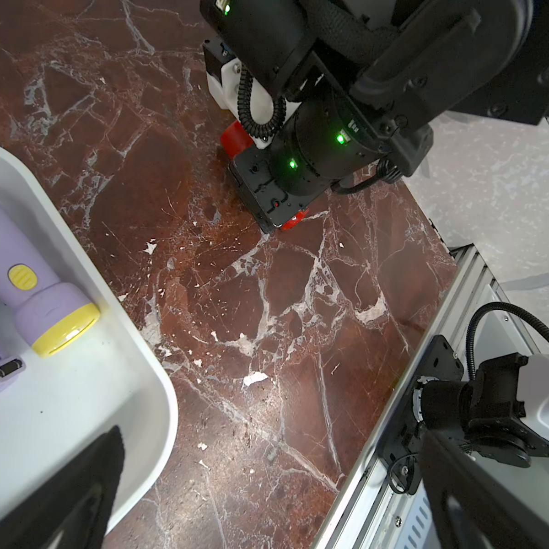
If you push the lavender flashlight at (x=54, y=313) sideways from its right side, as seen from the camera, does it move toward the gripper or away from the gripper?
Away from the gripper
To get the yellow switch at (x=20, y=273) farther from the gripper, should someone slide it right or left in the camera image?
Left
